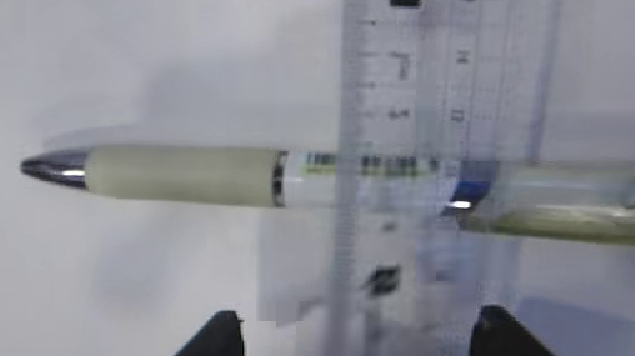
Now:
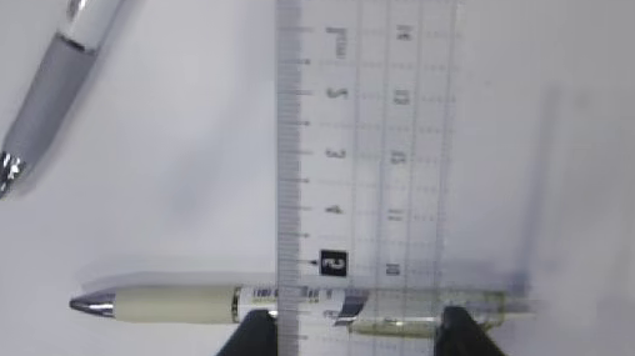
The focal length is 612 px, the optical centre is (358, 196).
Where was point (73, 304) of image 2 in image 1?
[24, 167]
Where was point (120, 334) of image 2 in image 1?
[104, 220]
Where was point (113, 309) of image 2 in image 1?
[85, 176]
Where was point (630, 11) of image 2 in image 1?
out of view
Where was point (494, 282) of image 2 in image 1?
out of view
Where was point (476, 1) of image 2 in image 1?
out of view
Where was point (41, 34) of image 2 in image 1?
out of view
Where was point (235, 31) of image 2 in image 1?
out of view
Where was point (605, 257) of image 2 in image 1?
out of view
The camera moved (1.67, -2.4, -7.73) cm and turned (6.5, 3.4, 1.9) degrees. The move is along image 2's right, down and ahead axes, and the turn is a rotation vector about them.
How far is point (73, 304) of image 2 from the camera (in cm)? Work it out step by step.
Same point in image 1: (24, 167)
Lens distortion: small
Corrected for the turn = (24, 167) rotated by (-6.5, -3.4, -1.9) degrees = (-25, 249)
Shift in x = -25 - 73 = -98 px
Pixels from centre = -25 - 358 = -383 px
Depth = (focal length * move right - pixels from centre * move ahead) / shift = (612 * 1.67 - (-383) * (-7.73)) / (-98) = (1022.04 - 2960.59) / (-98) = -1938.55 / (-98) = 19.8 cm
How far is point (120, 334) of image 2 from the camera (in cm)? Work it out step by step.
Same point in image 1: (104, 220)
Lens distortion: small
Corrected for the turn = (104, 220) rotated by (-6.5, -3.4, -1.9) degrees = (59, 301)
Shift in x = 59 - 120 = -61 px
Pixels from centre = 59 - 358 = -299 px
Depth = (focal length * move right - pixels from centre * move ahead) / shift = (612 * 1.67 - (-299) * (-7.73)) / (-61) = (1022.04 - 2311.27) / (-61) = -1289.23 / (-61) = 21.1 cm
